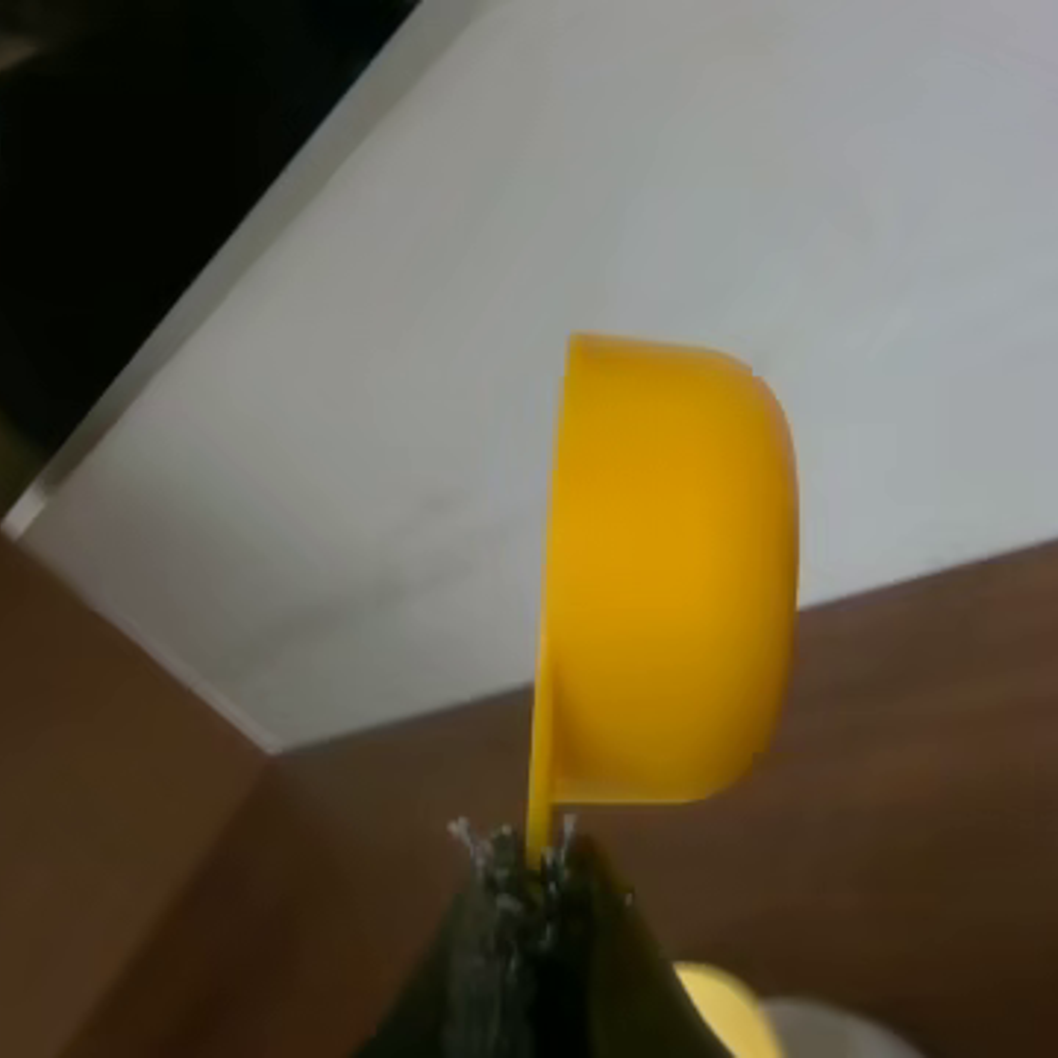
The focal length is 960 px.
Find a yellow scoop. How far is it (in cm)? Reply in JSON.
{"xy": [671, 545], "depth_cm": 9.4}
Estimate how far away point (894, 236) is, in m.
0.42
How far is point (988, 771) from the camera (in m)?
0.40
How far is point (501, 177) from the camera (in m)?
0.48
